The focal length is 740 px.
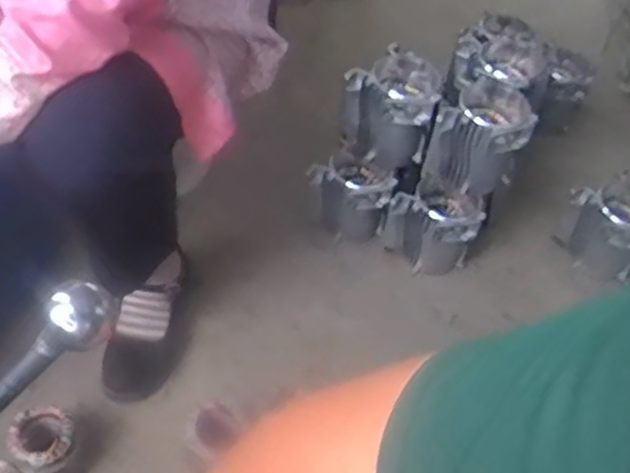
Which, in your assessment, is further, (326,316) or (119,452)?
(326,316)

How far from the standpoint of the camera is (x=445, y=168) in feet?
3.488

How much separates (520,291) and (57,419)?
2.255 feet

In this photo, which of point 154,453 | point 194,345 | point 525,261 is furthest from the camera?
point 525,261

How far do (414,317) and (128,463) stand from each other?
44.9cm

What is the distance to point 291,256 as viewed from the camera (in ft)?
3.709

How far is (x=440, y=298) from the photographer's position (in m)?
1.111

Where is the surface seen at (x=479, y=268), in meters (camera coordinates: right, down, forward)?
(0.253, 0.048, 1.147)

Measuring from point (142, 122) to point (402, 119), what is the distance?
0.405m

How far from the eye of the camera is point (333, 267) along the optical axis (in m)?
1.119

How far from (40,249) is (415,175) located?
539 mm

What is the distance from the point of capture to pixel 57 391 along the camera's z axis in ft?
3.205

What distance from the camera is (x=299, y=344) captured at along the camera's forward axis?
1.051 meters

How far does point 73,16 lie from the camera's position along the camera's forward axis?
2.122 feet

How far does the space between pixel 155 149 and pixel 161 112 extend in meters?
0.038

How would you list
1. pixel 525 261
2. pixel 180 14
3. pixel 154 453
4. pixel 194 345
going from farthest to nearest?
pixel 525 261 > pixel 194 345 > pixel 154 453 > pixel 180 14

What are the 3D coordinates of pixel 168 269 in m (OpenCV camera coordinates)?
(-0.200, 0.045, 1.008)

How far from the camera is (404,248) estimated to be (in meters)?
1.114

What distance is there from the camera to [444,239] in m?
1.065

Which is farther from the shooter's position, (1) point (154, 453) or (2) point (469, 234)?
(2) point (469, 234)

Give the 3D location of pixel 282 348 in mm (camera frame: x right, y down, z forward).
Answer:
(-45, 157, 1047)

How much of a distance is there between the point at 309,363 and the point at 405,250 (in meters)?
0.226

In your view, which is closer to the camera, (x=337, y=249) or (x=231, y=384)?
(x=231, y=384)
